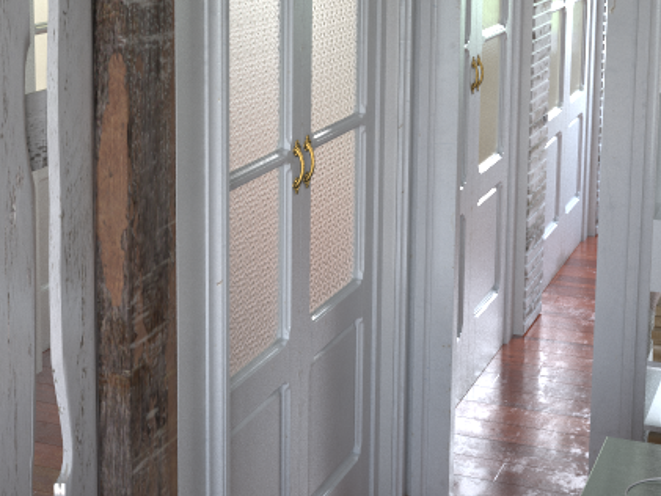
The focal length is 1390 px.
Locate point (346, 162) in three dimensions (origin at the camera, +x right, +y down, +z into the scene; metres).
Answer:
(0.04, -0.21, 3.44)

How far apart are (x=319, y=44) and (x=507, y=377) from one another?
6.81 feet

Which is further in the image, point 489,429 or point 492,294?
point 492,294

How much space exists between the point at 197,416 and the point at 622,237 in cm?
146

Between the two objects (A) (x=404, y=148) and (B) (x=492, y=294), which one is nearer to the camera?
(A) (x=404, y=148)

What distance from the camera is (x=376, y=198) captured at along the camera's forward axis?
143 inches

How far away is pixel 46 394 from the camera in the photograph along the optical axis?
15.4 feet

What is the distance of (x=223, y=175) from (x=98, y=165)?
35 centimetres

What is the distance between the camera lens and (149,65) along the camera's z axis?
2.27m

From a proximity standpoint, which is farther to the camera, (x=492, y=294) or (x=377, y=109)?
(x=492, y=294)

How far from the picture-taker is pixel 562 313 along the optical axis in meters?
5.64

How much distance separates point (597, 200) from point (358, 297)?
3.42 meters

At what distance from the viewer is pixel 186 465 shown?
2.58 meters

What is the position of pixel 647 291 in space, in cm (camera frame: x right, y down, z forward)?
(81, 10, 364)

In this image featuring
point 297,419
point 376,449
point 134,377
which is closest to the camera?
point 134,377

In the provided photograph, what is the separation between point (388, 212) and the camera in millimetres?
3674

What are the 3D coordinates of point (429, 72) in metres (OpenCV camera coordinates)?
(0.26, -0.46, 3.67)

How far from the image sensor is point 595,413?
3.77m

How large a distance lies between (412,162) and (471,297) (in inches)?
42.3

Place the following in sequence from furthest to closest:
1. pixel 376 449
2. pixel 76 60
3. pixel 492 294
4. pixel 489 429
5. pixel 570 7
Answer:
pixel 570 7 > pixel 492 294 > pixel 489 429 > pixel 376 449 > pixel 76 60

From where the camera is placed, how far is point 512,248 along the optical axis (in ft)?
17.1

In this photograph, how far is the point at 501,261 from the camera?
16.8 feet

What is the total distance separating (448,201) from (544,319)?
6.28ft
